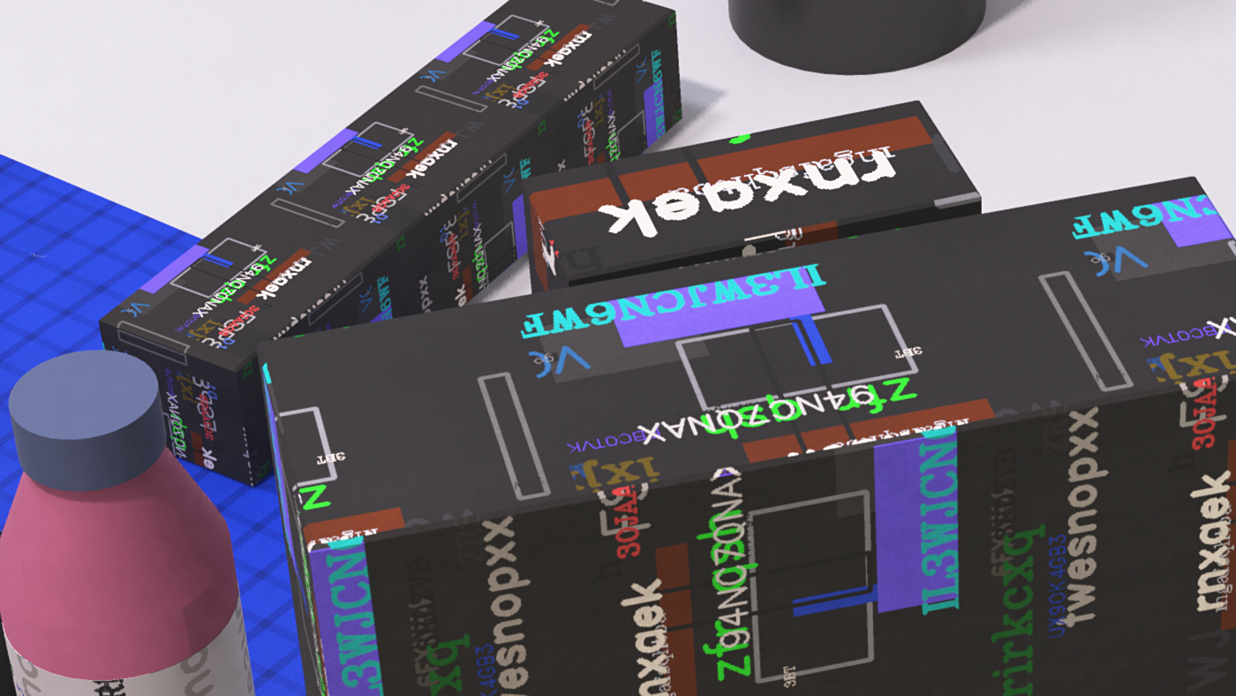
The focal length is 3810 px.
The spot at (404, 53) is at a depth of 112.0 cm.
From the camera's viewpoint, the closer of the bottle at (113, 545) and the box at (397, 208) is the bottle.
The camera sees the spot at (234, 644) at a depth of 79.2 cm.
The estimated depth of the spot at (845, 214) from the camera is 73.3 cm.
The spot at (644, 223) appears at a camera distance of 73.4 cm.
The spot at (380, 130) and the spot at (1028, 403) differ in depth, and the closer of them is the spot at (1028, 403).
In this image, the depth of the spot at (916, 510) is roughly 61.1 cm.
